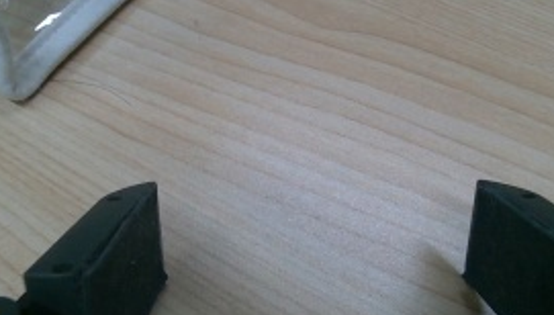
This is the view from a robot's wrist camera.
A string stretched from pixel (444, 74) to pixel (242, 3) would measure 72 millimetres.
Measured in 3D, the distance from pixel (463, 289) to pixel (64, 152) is 108 millimetres.
Between pixel (444, 74) and pixel (463, 289), the more distant from the lens is pixel (444, 74).
The camera is separated from pixel (489, 84) by 140 millimetres.
